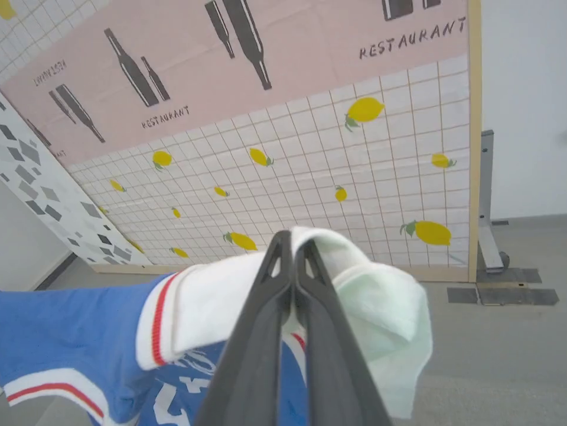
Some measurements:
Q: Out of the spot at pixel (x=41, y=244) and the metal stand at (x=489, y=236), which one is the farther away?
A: The spot at pixel (x=41, y=244)
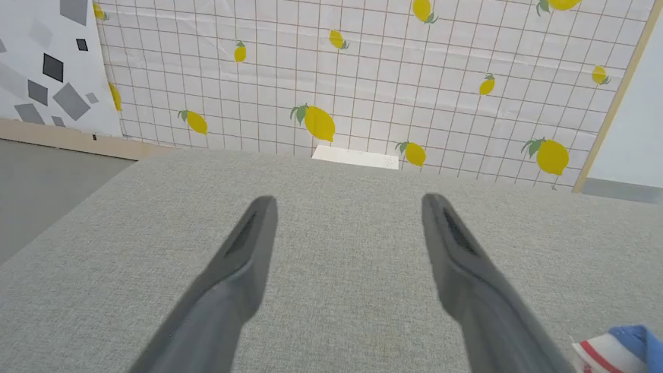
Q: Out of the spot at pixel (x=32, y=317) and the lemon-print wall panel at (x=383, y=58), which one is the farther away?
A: The lemon-print wall panel at (x=383, y=58)
